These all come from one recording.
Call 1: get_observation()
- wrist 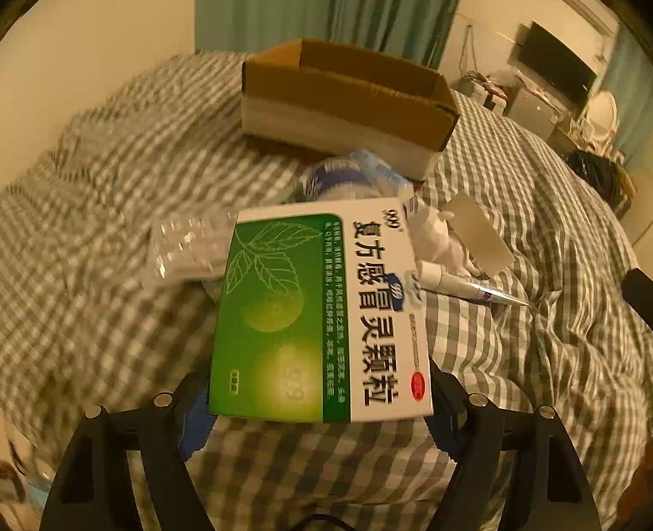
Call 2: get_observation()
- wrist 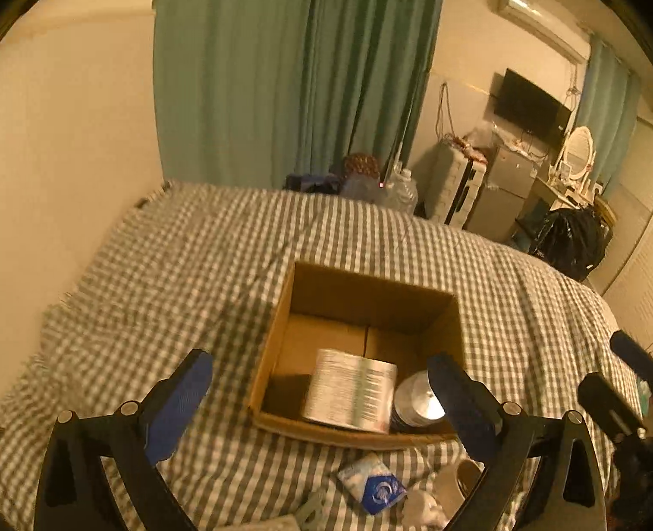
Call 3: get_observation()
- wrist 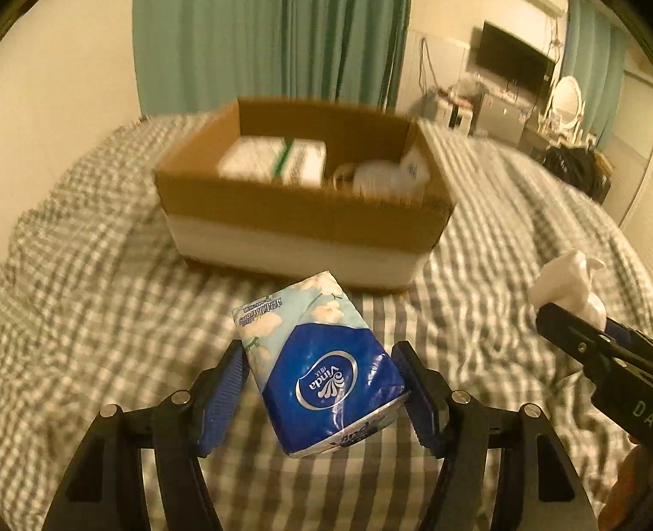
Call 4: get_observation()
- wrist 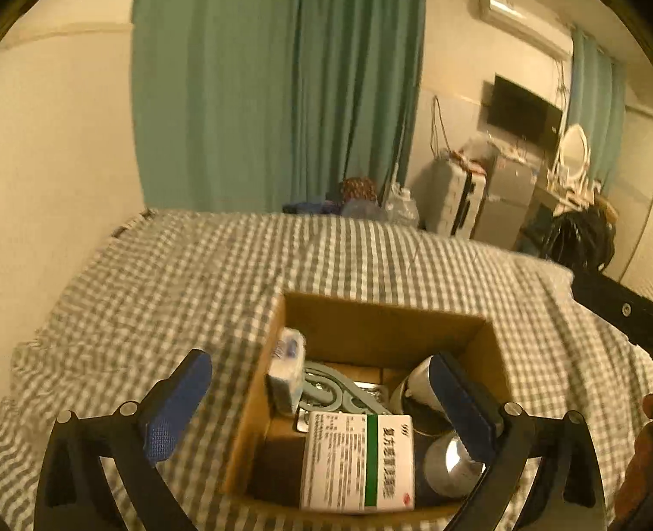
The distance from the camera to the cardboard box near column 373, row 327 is 246 mm.
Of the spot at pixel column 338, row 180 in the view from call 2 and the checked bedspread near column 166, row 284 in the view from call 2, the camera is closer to the checked bedspread near column 166, row 284 in the view from call 2.
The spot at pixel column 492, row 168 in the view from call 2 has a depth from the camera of 1454 mm.
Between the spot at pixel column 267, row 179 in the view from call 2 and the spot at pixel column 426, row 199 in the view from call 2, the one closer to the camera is the spot at pixel column 267, row 179 in the view from call 2.
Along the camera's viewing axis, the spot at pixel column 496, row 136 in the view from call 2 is 1458 mm out.
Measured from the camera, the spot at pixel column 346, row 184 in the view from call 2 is 1802 mm away.
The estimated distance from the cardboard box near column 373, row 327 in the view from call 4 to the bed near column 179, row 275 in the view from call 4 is 307 mm.
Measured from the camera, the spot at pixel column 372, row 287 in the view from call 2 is 319 mm away.
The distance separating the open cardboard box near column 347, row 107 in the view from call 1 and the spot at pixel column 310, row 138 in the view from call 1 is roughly 53 mm.
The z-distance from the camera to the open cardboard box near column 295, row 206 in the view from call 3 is 157 mm.
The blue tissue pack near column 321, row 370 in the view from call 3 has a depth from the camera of 88 mm.
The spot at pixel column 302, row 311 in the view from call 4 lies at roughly 244 mm from the camera.
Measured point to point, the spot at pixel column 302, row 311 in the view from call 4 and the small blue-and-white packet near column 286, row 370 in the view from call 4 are 60 mm apart.
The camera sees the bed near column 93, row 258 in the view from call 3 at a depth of 220 mm.
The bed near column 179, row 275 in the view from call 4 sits 373 mm from the camera.
